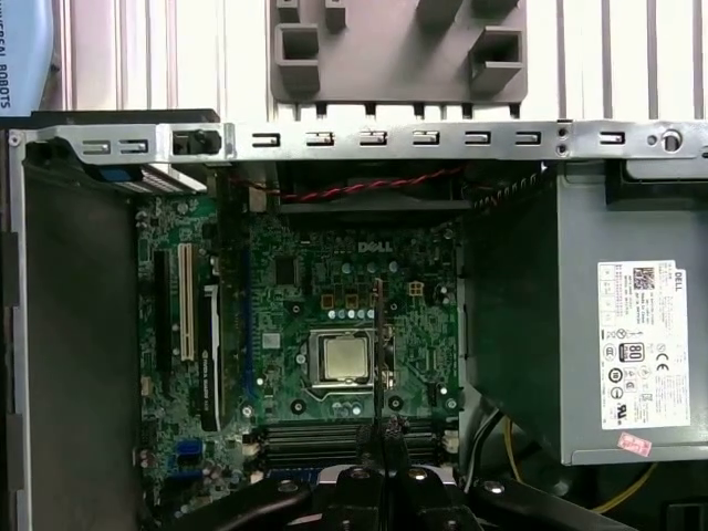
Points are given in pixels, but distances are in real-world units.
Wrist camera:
* **spatial distance pixel (153, 238) to pixel (208, 419):** 5.8in
* **sensor-to-pixel (153, 238) distance:** 13.1in
* **range pixel (492, 110) to pixel (276, 383):** 11.0in
* **pixel (208, 419)-to-pixel (270, 50) depth gap:** 3.2in
* **viewer distance to pixel (312, 324):** 13.3in
